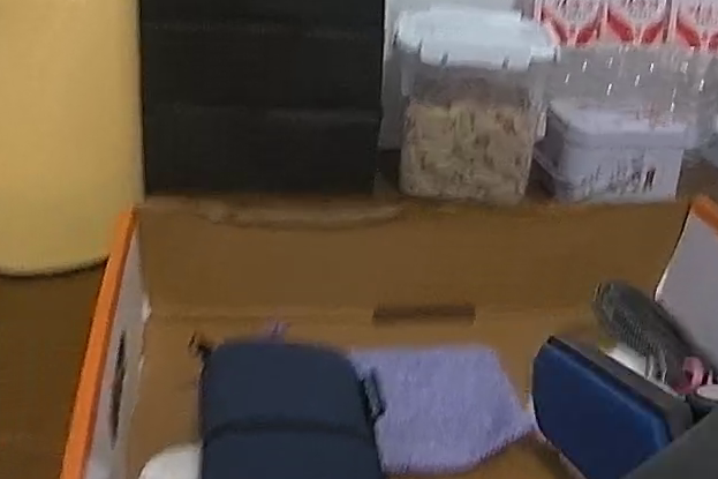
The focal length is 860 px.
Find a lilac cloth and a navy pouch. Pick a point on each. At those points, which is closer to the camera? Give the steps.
Lilac cloth: at (440, 404), depth: about 38.2 cm
Navy pouch: at (285, 426), depth: about 31.5 cm
Comparison: 31.5 < 38.2
Answer: navy pouch
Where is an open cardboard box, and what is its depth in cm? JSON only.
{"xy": [387, 248], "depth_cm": 45.7}
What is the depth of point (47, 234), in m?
0.51
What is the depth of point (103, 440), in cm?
29.6
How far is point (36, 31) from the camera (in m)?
0.47
